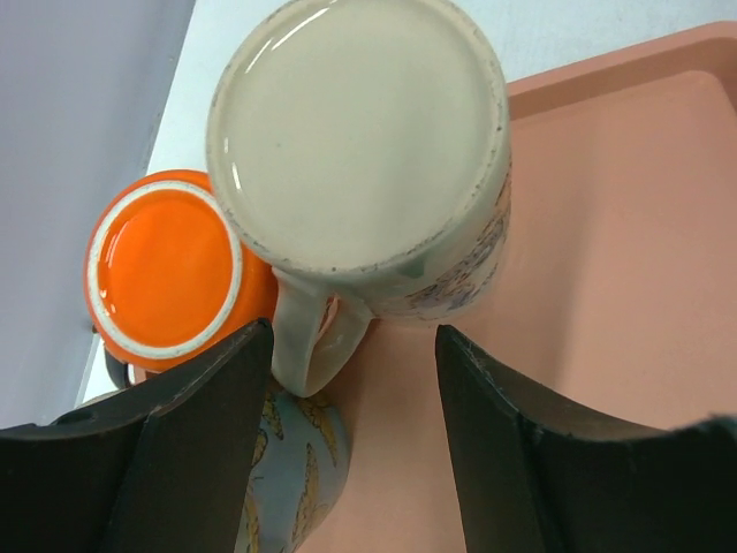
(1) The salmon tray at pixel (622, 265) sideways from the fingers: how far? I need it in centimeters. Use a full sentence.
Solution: To line the gripper up with the salmon tray at pixel (622, 265), it needs to move 12.7 centimeters right.
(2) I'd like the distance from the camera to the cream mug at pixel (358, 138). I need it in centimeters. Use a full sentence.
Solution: Looking through the camera, the cream mug at pixel (358, 138) is about 10.2 centimeters away.
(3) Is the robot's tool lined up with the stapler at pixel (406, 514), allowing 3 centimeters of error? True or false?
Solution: I can't see the stapler here.
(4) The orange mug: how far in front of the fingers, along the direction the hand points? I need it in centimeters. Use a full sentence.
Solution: The forward distance from the fingertips along the gripper's axis to the orange mug is 3.0 centimeters.
